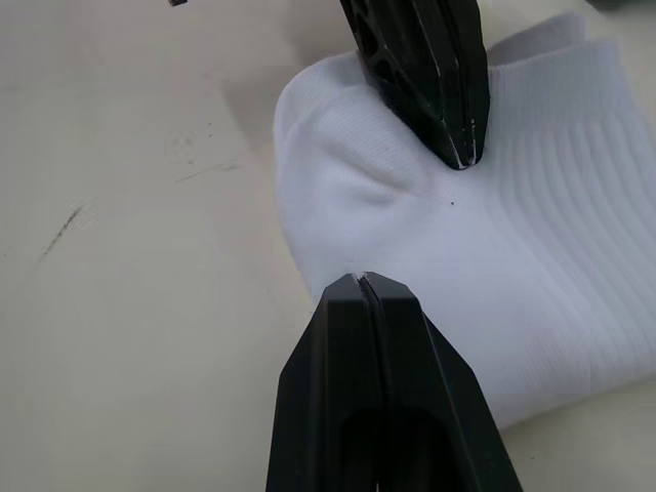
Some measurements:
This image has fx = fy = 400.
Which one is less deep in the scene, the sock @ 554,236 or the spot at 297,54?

the sock @ 554,236

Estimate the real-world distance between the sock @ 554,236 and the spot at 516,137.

3.2 cm

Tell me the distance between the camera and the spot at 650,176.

10.2 cm

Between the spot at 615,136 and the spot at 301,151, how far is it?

8.6 cm

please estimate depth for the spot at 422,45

10.7 cm

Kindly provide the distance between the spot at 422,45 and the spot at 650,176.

6.8 cm

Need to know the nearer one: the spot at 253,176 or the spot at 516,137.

the spot at 516,137

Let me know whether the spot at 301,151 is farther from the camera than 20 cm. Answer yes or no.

no

